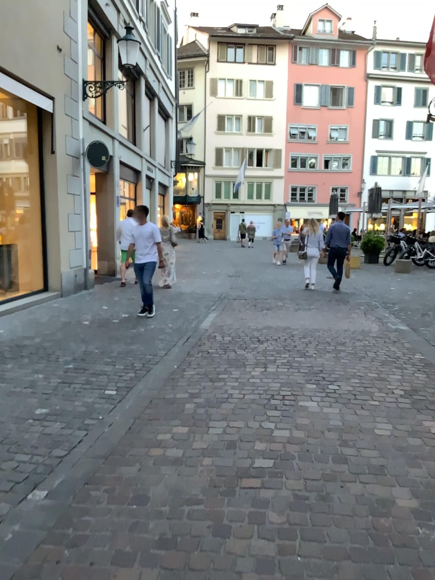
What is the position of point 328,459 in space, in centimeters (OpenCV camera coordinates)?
(65, 102, 281)

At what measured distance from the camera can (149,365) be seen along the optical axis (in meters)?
4.83

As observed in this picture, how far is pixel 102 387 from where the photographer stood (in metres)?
4.14

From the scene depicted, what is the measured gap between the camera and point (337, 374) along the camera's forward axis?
14.7ft

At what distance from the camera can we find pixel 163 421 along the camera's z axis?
343cm

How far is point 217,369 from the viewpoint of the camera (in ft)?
15.4

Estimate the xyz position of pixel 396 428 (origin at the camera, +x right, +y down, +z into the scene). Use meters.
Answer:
(1.21, 0.97, 3.26)

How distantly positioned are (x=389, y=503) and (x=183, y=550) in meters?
1.04

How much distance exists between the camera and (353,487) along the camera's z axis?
2.51m

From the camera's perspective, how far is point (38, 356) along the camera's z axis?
4973 millimetres

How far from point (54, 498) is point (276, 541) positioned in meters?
1.14

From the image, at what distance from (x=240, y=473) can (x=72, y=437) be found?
120 centimetres

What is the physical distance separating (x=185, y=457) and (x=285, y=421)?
851 millimetres

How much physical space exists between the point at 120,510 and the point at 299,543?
859mm

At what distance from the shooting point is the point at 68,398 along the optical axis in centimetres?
385

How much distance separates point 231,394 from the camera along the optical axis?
3.96m

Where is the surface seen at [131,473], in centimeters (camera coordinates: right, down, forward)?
(-47, 105, 269)
